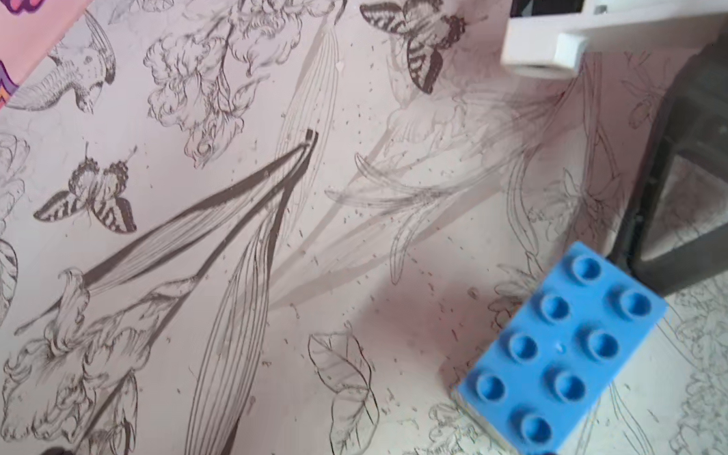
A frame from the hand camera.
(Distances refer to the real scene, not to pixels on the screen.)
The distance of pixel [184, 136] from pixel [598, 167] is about 0.275m.
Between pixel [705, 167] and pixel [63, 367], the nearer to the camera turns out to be pixel [705, 167].
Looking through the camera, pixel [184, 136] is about 0.334m away.
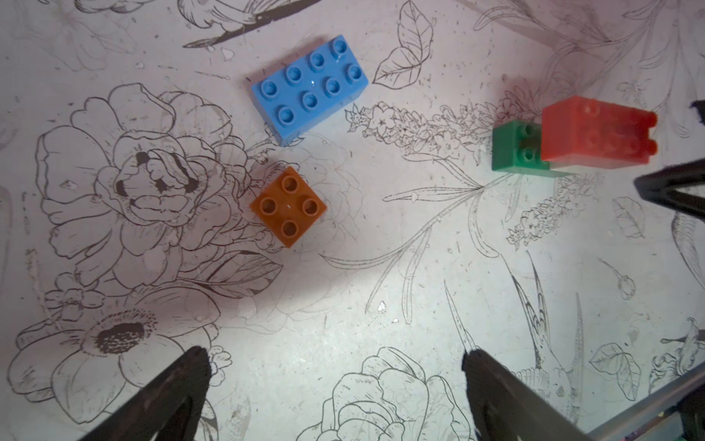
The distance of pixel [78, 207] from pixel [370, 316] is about 0.180m.
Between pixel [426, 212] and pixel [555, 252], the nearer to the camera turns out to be pixel [426, 212].
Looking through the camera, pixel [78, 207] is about 0.134m away.
